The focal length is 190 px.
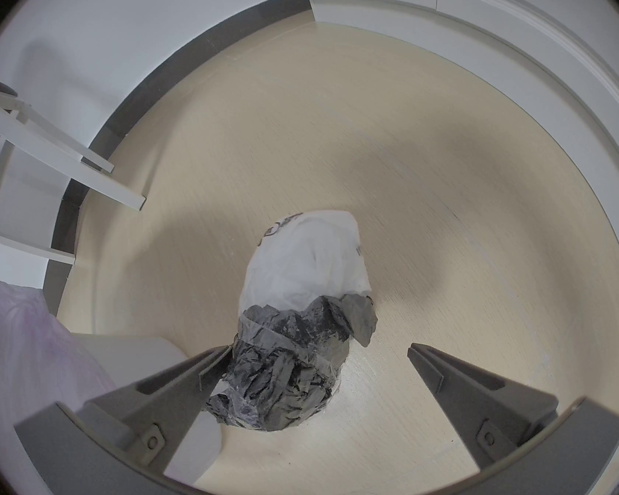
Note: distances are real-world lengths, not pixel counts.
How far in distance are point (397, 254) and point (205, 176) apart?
0.844 ft

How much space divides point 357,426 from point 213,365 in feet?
0.46

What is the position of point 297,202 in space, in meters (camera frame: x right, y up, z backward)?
(-0.012, 0.045, -0.188)

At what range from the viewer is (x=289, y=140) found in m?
0.21

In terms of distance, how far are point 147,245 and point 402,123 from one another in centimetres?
38.4

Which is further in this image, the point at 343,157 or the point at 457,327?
the point at 343,157

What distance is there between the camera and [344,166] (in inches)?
7.30

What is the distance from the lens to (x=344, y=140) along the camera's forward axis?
19.4cm

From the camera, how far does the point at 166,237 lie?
23.1 centimetres

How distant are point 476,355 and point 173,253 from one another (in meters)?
0.34

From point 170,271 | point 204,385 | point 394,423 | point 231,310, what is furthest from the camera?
point 170,271

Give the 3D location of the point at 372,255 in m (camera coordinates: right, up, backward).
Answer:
(0.053, -0.007, -0.157)

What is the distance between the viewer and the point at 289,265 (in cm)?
8.7

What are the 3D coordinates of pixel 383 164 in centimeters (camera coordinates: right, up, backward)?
(7.4, 8.4, -17.5)

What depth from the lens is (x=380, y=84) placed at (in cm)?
20.9

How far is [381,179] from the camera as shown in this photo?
17.2 cm

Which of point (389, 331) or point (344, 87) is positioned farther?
point (344, 87)

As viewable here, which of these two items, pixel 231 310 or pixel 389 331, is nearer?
pixel 389 331

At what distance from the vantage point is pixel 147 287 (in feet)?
0.73

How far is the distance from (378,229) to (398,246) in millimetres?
23

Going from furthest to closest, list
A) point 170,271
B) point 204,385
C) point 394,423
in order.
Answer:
point 170,271, point 394,423, point 204,385

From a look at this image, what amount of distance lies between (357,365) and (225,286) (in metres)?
0.15

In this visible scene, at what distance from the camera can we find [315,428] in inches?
5.10
